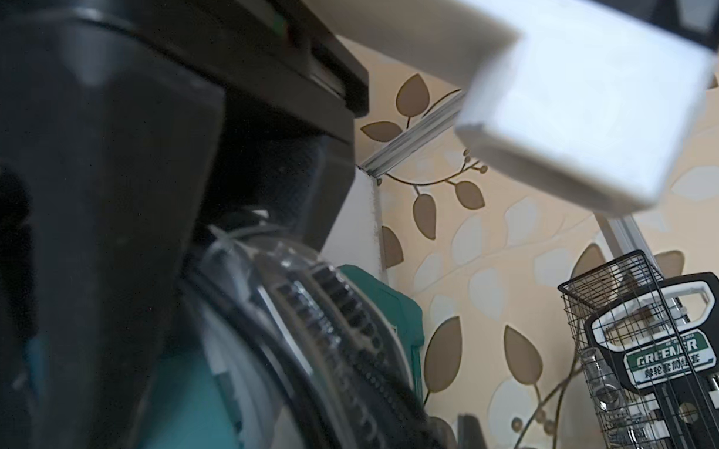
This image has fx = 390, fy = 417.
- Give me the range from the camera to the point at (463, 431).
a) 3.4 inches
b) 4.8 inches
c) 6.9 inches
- a) 3.4 inches
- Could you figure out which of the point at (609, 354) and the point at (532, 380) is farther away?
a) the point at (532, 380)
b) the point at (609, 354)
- a) the point at (532, 380)
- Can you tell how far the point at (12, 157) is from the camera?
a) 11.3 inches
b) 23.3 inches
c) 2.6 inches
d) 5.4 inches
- c) 2.6 inches
